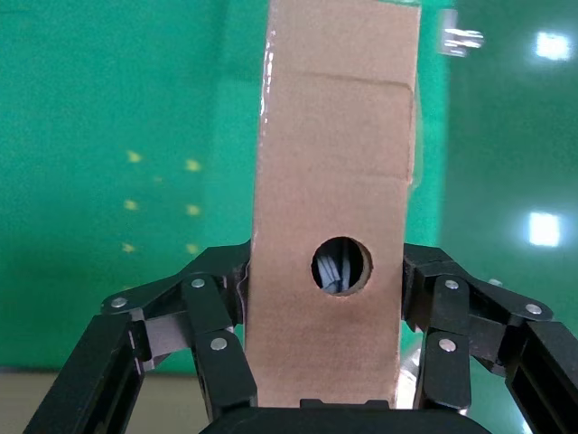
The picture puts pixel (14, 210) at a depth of 46.6 cm.
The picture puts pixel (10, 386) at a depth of 44.4 cm.
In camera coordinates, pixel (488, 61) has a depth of 57.5 cm.
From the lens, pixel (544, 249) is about 55.2 cm away.
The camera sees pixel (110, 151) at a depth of 48.5 cm.
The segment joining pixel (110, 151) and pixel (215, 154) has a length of 12.5 cm.
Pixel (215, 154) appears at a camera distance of 50.1 cm.
